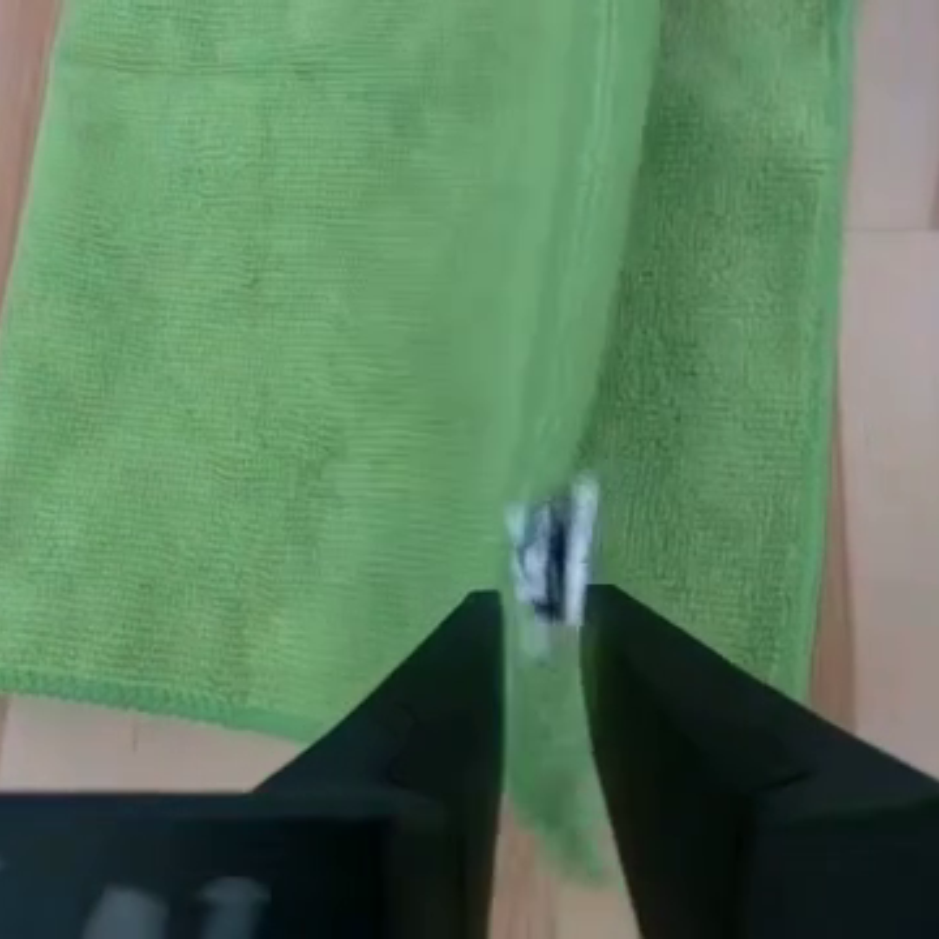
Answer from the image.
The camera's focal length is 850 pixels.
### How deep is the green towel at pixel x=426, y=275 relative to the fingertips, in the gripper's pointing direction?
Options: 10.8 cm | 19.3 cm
10.8 cm

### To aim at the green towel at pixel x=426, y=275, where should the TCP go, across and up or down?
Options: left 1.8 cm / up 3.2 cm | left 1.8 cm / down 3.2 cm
left 1.8 cm / up 3.2 cm

